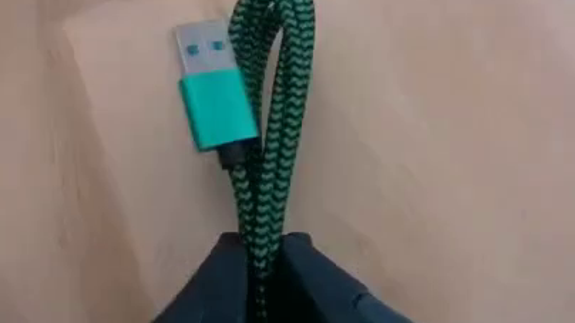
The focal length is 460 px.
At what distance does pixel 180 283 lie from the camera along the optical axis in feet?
0.382

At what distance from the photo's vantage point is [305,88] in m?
0.114

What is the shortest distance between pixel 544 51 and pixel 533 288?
0.075 meters

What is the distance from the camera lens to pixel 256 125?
110mm

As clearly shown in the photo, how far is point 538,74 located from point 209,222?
0.364 ft

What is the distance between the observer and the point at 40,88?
0.131m

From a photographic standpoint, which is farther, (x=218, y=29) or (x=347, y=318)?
(x=218, y=29)

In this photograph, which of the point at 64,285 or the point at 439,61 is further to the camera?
the point at 439,61

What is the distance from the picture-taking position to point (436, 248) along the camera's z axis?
0.130 meters

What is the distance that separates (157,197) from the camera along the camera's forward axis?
12.4cm

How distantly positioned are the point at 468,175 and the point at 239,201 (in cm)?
7.0

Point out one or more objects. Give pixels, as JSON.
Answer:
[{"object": "green cable", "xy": [265, 127]}]

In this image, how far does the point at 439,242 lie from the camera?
5.13 inches

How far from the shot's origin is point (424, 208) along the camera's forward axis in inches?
5.25

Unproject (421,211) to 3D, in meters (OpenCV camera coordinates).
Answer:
(0.036, 0.014, 0.133)

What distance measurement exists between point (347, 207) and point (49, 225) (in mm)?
82

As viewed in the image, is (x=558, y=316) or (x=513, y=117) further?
(x=513, y=117)

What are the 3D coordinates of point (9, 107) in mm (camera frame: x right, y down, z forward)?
(-83, -16, 127)
